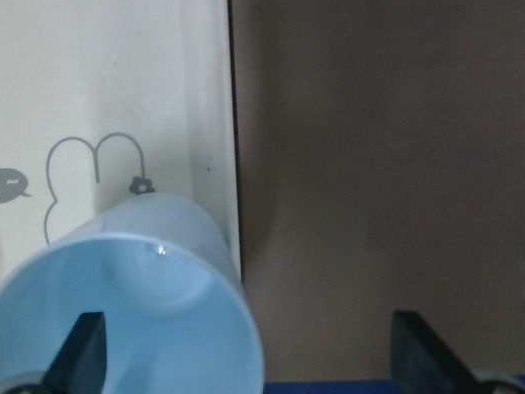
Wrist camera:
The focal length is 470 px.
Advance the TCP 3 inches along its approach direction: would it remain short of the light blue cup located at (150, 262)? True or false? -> false
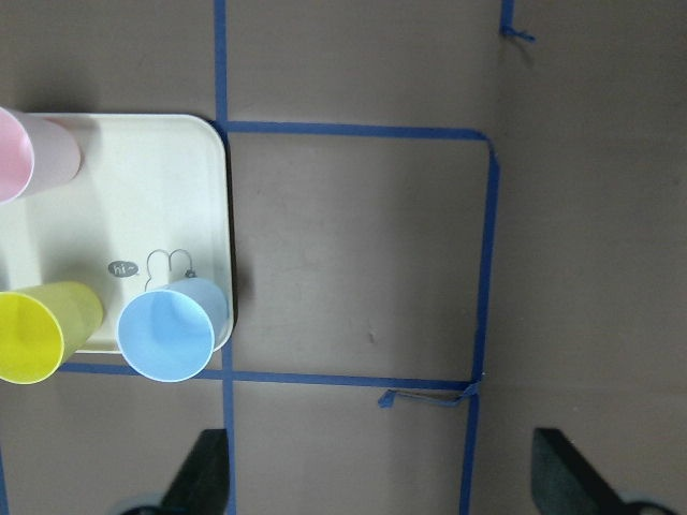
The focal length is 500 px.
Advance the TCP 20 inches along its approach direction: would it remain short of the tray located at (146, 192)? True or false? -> false
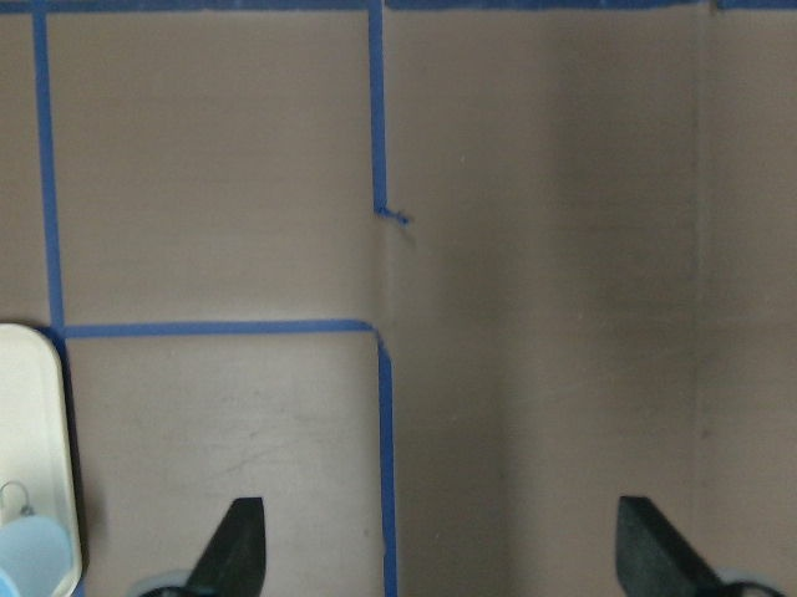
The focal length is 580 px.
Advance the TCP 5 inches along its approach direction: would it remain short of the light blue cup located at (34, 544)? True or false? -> true
